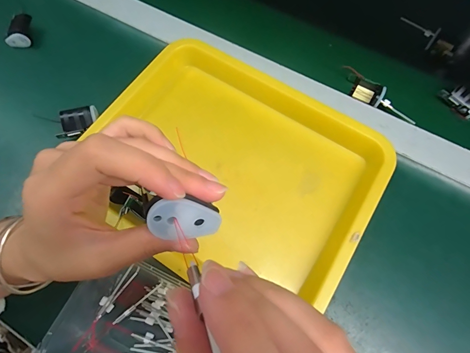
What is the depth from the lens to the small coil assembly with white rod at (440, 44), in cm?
44.6
